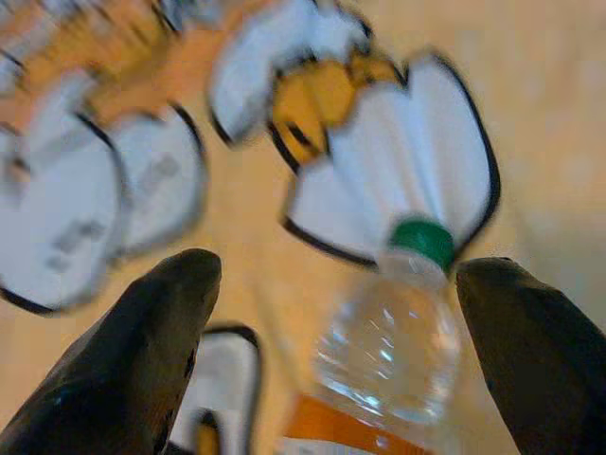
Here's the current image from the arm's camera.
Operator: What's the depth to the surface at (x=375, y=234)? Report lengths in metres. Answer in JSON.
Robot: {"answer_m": 0.198}
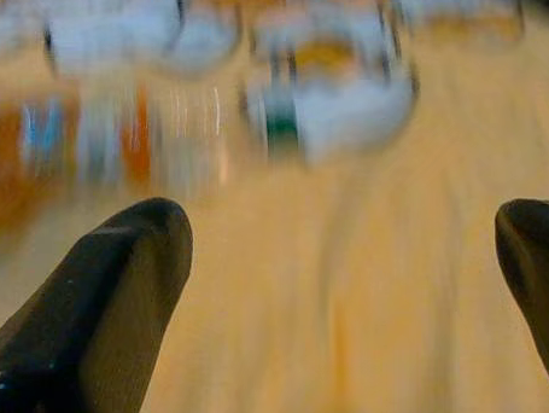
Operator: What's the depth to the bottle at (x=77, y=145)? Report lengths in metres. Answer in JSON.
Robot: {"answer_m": 0.291}
